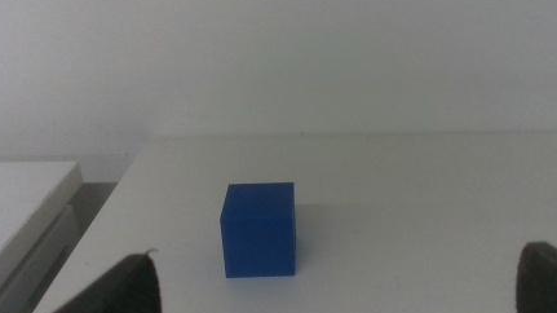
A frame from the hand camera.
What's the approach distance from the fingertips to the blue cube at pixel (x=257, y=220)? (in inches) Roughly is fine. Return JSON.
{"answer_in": 10}
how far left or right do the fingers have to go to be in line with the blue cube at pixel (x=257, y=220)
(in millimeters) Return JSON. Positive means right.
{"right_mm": -46}
